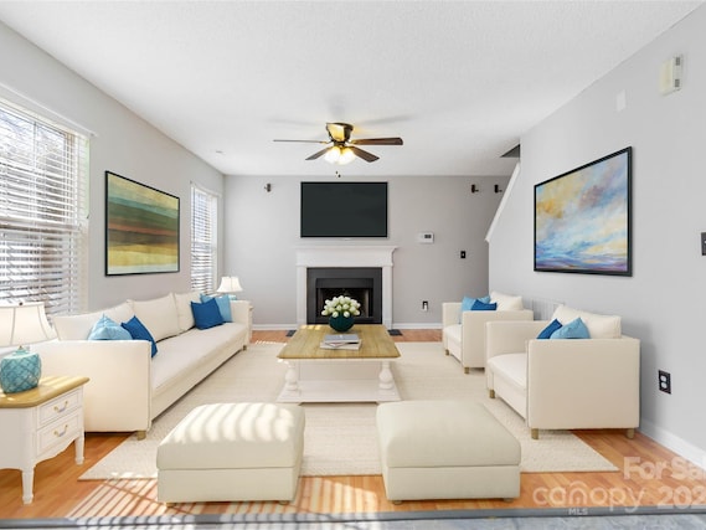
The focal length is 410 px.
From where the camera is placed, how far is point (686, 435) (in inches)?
99.7

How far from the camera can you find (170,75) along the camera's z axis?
11.0 feet

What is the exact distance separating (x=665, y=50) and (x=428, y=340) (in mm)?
4425

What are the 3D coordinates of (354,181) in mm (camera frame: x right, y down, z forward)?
(23, -1466, 7199)

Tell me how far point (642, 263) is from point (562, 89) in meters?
1.72

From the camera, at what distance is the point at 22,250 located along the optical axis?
288cm

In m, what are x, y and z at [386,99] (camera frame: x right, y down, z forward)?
(0.32, -1.56, 3.85)

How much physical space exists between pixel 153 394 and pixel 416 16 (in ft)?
10.0

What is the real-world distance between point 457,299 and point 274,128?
441 cm

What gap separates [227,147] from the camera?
17.9 ft

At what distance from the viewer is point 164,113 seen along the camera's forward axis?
13.8 feet

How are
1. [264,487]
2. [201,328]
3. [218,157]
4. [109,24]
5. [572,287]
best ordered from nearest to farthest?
[264,487]
[109,24]
[572,287]
[201,328]
[218,157]

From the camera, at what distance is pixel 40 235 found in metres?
3.02

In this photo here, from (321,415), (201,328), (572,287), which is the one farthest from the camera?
(201,328)

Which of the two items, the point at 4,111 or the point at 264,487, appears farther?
the point at 4,111

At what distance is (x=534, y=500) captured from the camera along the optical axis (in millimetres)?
2066

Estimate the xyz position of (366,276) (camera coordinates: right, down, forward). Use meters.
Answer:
(0.24, 0.20, 7.23)

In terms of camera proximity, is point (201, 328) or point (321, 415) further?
point (201, 328)

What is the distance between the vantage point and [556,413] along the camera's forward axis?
2.76m

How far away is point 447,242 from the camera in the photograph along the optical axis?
7320 millimetres

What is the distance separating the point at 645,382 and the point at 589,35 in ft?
8.02

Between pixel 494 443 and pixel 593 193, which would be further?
pixel 593 193

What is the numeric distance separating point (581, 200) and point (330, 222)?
4.33m
